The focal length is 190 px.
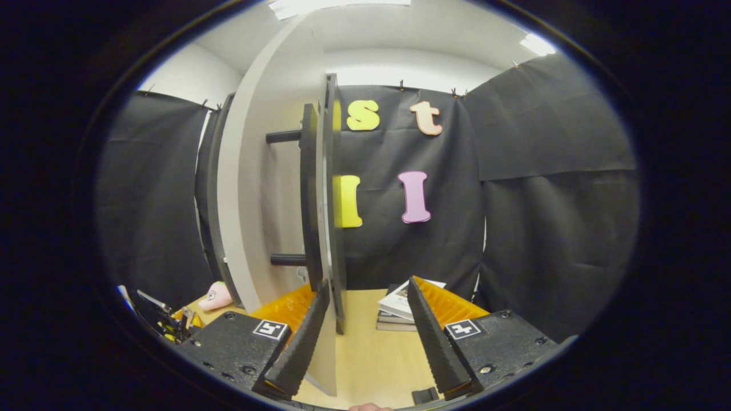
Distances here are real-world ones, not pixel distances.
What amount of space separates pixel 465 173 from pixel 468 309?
89.3 centimetres

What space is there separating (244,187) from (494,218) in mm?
961

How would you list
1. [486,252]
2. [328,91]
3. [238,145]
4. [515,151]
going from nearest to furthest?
[238,145] < [328,91] < [515,151] < [486,252]

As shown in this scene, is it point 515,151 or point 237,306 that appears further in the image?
point 515,151

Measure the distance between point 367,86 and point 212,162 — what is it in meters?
0.915

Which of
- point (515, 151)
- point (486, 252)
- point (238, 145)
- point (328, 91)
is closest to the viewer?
point (238, 145)

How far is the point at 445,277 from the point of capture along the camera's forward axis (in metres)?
0.831

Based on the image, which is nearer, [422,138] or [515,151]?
[515,151]

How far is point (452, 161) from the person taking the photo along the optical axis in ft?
2.678

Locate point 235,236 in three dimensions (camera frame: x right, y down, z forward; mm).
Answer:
(-73, 17, 82)

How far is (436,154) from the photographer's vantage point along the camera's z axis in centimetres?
80.7

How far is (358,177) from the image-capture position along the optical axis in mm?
825

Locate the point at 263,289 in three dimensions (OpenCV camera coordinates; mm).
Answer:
(-64, 57, 92)

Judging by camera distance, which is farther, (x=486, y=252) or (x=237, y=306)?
(x=486, y=252)

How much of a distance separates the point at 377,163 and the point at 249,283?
81.4cm

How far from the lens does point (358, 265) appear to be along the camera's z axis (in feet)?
2.691

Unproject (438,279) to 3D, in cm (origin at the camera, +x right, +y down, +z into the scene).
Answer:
(37.2, 40.8, 83.3)

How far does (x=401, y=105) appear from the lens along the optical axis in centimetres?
83.4

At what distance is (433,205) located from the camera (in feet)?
2.679

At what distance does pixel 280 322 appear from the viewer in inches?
2.88

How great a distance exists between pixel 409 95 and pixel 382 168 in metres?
0.552

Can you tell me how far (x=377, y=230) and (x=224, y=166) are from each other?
76.1 cm

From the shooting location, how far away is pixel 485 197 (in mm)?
801
